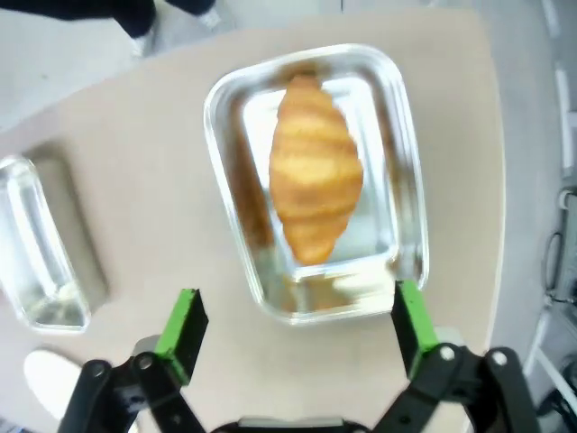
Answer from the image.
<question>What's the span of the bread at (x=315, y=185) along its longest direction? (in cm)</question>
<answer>Roughly 13.9 cm.</answer>
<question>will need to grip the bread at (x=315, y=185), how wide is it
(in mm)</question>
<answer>Something like 64 mm.</answer>
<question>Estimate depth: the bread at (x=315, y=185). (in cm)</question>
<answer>About 20.9 cm from the camera.</answer>
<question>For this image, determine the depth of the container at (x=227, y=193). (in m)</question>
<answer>Close to 0.210 m.</answer>
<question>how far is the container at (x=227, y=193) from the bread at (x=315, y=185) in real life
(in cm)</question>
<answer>Approximately 5.8 cm.</answer>
